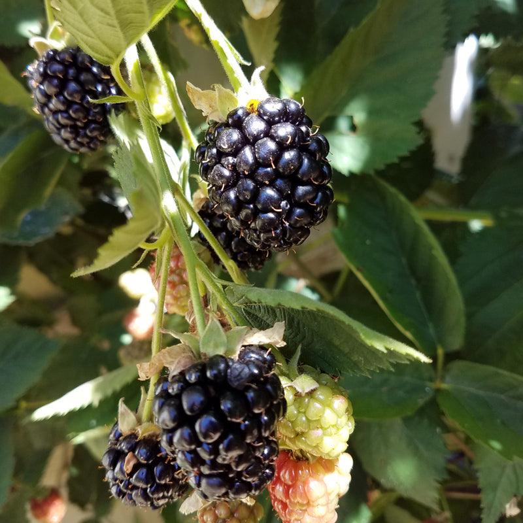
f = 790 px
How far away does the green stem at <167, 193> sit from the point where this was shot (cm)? about 13.6 centimeters
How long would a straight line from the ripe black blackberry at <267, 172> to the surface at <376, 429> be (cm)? about 8.9 centimeters
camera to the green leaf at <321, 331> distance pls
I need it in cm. about 13.6 centimeters
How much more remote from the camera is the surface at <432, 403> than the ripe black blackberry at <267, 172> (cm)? about 6.1 centimeters
